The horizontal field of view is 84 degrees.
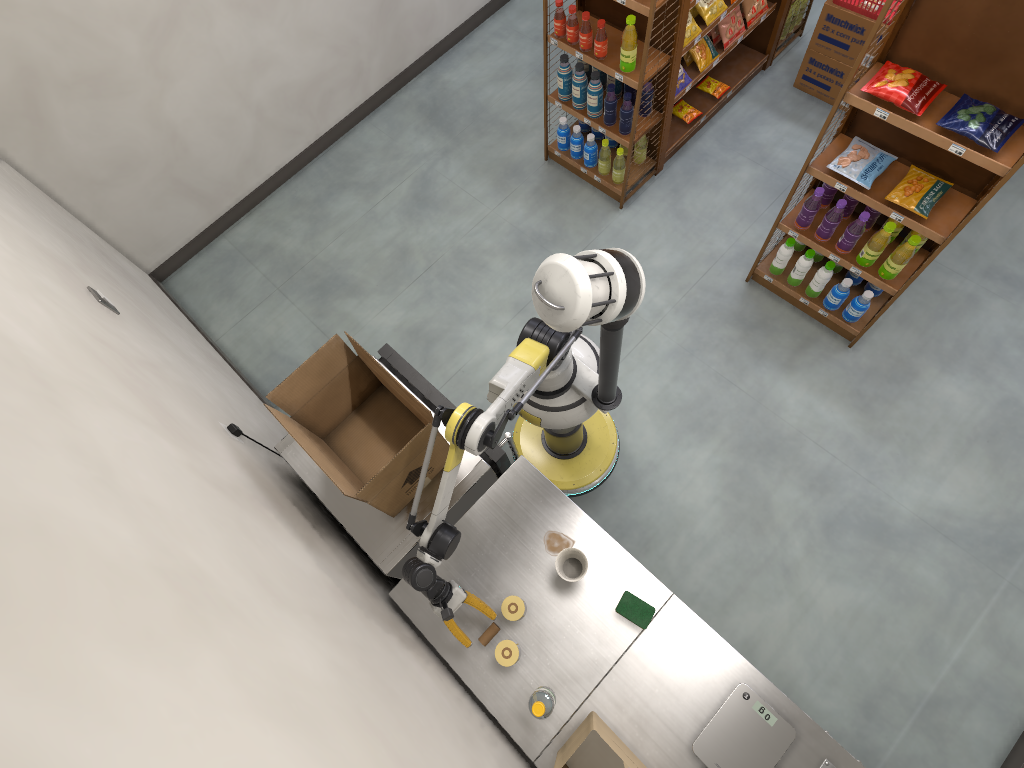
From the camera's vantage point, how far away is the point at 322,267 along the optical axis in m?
3.297

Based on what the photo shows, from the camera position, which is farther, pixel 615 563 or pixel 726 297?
pixel 726 297

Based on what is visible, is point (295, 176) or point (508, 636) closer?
point (508, 636)

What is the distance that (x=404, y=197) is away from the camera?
3.425 meters

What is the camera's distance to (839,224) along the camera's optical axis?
2510mm

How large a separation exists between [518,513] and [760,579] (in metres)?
1.273

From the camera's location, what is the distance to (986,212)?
2911 mm

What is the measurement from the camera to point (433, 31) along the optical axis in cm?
370.9

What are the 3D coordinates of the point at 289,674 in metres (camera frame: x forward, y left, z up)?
(0.865, 0.337, -0.440)

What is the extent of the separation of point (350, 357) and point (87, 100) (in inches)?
81.03

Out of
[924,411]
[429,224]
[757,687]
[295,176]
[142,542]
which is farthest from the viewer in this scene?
[295,176]

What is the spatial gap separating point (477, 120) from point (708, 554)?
9.370 feet

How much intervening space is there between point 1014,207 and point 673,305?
5.898 feet

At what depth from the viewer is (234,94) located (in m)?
3.042

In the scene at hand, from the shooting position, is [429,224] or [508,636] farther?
[429,224]

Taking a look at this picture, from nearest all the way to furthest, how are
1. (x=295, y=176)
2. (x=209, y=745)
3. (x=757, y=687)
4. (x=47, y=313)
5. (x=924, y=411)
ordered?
1. (x=209, y=745)
2. (x=47, y=313)
3. (x=757, y=687)
4. (x=924, y=411)
5. (x=295, y=176)

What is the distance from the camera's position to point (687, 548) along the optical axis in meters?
2.467

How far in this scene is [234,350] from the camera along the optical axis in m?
3.151

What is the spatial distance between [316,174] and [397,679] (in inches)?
126.59

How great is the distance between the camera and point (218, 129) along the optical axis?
309.6 centimetres

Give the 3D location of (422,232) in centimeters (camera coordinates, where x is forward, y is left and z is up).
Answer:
(330.6, 51.9, 87.8)

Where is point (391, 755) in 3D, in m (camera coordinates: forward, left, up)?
(0.920, 0.194, -0.599)

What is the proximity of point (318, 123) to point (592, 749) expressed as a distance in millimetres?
3553
